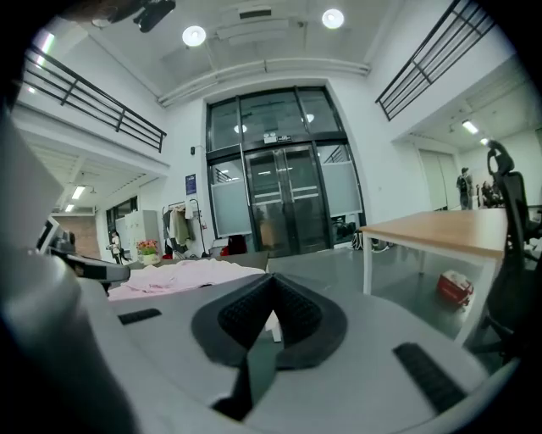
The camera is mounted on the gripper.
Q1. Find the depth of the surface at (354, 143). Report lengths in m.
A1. Roughly 2.397 meters from the viewpoint.

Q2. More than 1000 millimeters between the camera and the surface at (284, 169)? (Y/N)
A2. Y

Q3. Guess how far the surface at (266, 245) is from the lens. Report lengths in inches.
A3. 107.3 inches.

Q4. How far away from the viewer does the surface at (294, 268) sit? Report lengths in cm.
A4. It's 208.9 centimeters away.

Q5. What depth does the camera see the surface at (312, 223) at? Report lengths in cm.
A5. Roughly 266.9 centimeters.

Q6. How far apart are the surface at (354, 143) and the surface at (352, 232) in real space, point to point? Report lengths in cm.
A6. Roughly 205.8 centimeters in a straight line.

